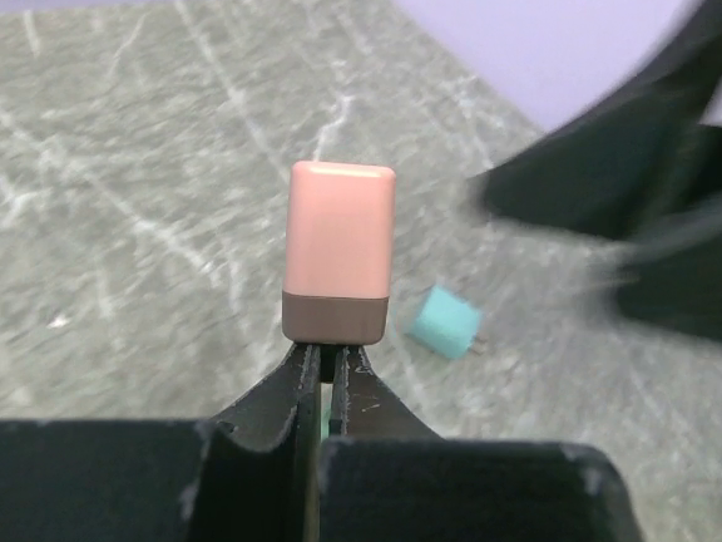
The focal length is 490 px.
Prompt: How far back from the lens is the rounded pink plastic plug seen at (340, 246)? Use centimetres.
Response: approx. 11.7 centimetres

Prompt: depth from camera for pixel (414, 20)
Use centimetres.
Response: approx. 71.5 centimetres

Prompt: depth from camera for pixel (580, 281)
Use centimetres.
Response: approx. 49.1 centimetres

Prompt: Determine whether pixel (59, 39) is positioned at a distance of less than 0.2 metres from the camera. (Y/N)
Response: N

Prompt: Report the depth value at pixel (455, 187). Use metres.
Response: approx. 0.505 metres

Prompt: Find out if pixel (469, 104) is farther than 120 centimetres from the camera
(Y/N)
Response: N

